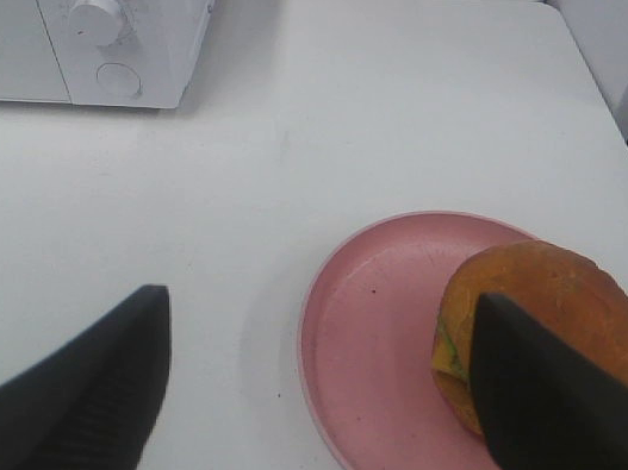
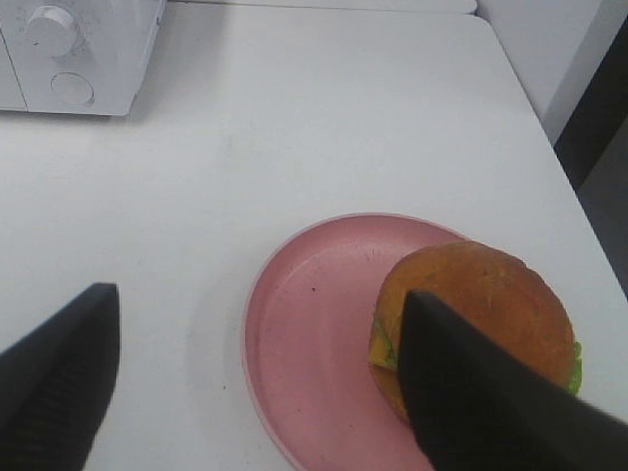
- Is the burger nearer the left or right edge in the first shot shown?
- right
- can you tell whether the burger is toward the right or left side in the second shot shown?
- right
